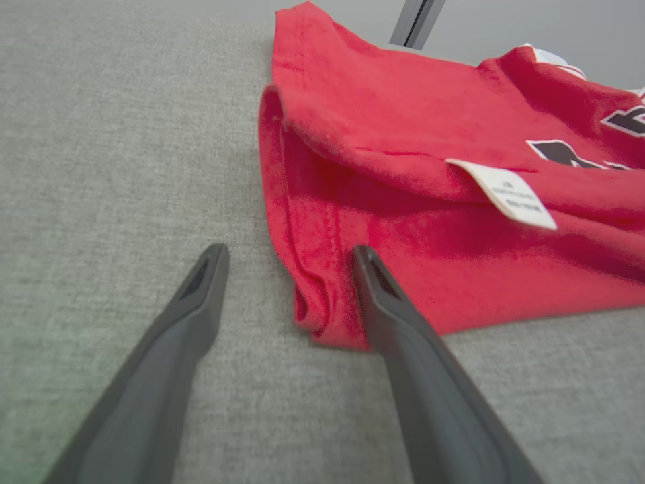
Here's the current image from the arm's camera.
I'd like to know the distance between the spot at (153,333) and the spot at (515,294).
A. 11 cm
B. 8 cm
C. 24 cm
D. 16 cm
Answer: A
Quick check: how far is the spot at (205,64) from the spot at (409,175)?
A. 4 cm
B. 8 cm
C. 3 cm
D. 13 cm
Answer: D
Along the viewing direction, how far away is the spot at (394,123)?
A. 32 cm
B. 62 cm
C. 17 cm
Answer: C
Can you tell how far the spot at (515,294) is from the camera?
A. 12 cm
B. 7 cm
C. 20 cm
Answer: A
